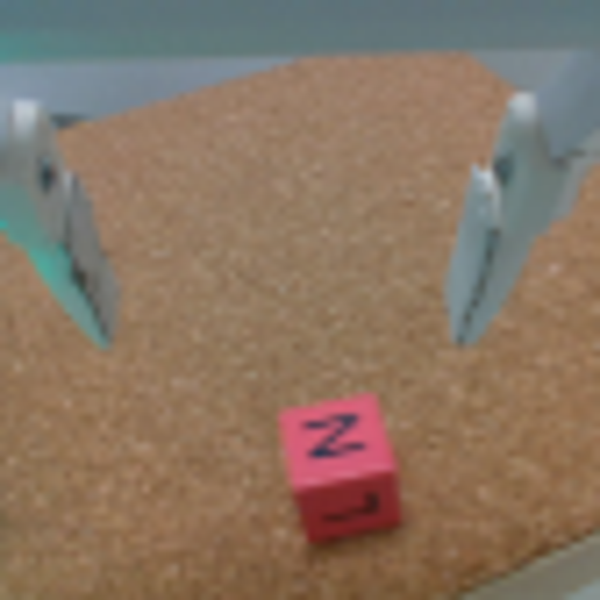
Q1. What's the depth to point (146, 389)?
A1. 0.333 metres

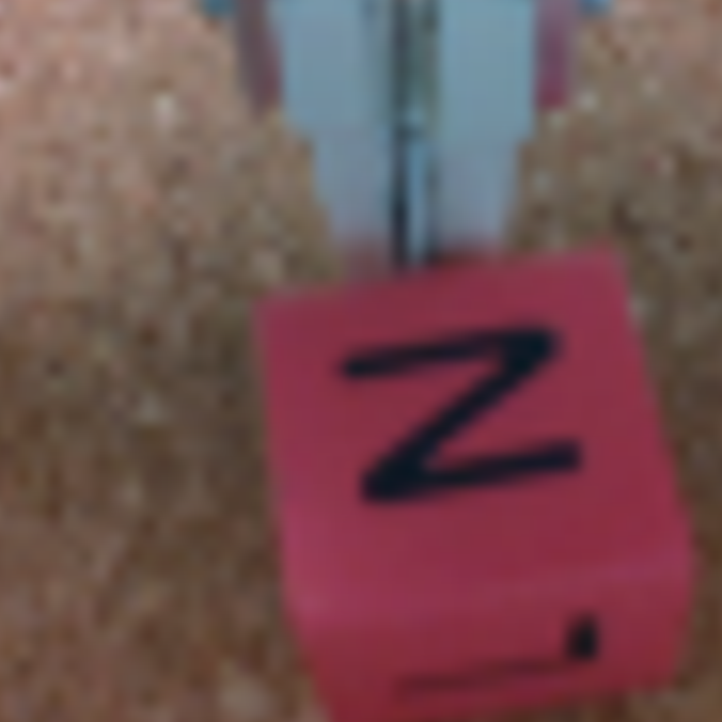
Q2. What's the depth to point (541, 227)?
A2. 0.199 metres

